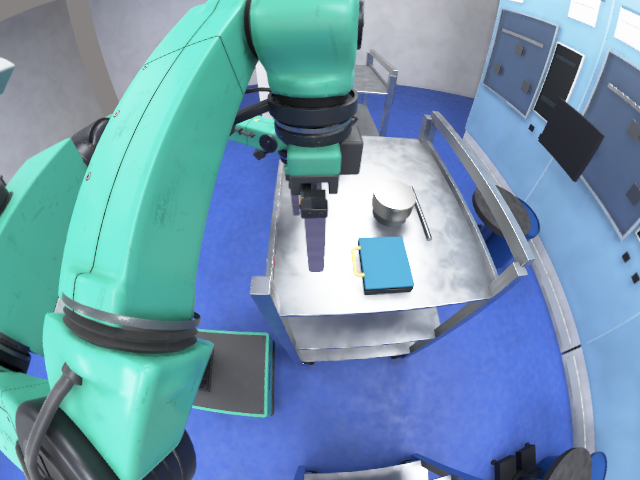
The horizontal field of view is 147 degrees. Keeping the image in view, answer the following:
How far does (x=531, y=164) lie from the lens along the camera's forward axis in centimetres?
144.2

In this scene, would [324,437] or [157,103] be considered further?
[324,437]

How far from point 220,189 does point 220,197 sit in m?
0.105

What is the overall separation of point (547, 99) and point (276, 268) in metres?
2.156

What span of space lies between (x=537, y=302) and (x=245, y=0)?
2189mm

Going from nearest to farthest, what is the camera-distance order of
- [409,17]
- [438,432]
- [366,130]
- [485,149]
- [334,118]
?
1. [334,118]
2. [438,432]
3. [366,130]
4. [485,149]
5. [409,17]

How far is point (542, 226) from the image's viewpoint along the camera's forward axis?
1.390 m

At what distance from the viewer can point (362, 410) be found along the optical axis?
1.055 meters

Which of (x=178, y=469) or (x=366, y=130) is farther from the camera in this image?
(x=366, y=130)

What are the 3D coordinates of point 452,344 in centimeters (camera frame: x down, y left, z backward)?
(61.5, -77.9, -123.9)

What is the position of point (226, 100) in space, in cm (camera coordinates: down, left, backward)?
(-7.6, 5.1, -11.5)

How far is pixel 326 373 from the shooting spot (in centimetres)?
117.9

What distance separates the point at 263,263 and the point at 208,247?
0.443m

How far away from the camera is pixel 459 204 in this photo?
0.695 metres

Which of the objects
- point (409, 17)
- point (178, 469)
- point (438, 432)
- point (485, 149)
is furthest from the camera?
point (409, 17)

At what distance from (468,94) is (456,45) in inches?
41.84

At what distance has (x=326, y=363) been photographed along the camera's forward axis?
1.211m

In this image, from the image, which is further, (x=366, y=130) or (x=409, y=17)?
(x=409, y=17)

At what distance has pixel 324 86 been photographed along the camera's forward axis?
0.138 metres

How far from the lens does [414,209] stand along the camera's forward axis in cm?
68.5

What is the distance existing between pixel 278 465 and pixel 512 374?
145.2 centimetres

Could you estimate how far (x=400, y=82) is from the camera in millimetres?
3658

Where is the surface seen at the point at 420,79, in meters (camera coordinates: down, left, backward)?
(-2.866, -1.794, -3.572)
